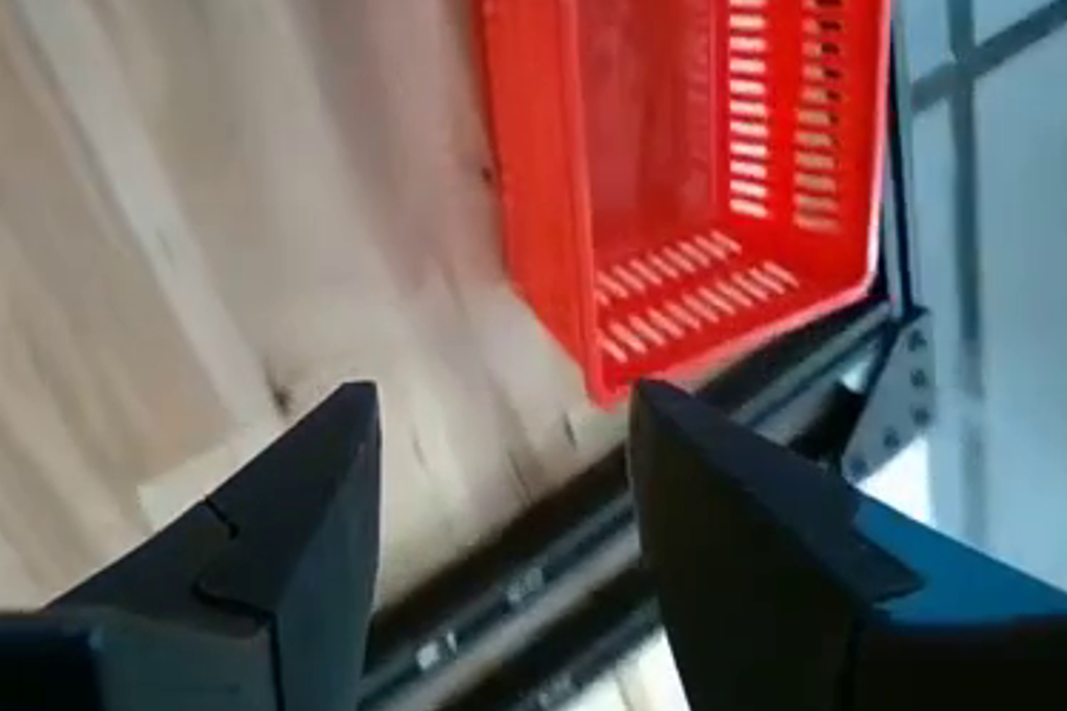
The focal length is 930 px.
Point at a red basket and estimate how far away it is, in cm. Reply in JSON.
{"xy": [697, 61], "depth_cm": 30.9}
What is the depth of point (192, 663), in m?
0.04
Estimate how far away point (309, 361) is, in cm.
26.9
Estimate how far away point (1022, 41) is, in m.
1.93
